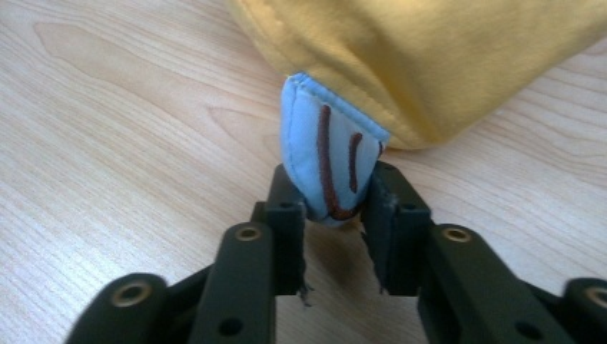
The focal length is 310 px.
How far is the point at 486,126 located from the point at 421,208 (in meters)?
0.086

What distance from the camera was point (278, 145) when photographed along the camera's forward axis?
0.442 feet

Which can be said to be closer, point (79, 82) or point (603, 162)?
point (603, 162)

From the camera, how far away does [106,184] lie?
0.130 meters

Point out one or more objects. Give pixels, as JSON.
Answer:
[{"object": "yellow hat", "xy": [430, 65]}]

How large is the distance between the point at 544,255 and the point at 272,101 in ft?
0.406

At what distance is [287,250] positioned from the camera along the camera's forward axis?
2.99 inches

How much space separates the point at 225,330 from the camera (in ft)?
0.156

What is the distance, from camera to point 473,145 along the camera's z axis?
0.131m

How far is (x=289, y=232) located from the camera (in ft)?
0.246

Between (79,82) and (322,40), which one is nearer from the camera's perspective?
(322,40)

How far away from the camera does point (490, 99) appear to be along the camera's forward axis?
4.01 inches

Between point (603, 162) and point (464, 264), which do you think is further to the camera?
point (603, 162)

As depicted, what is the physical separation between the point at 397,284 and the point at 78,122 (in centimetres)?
15.5

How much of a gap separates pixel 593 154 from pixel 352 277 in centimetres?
11.3

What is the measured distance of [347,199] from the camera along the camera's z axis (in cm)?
8.8

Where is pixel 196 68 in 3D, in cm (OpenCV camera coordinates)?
(-5.4, -5.3, 15.8)

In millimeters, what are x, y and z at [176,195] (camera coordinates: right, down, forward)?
(-51, 10, 126)
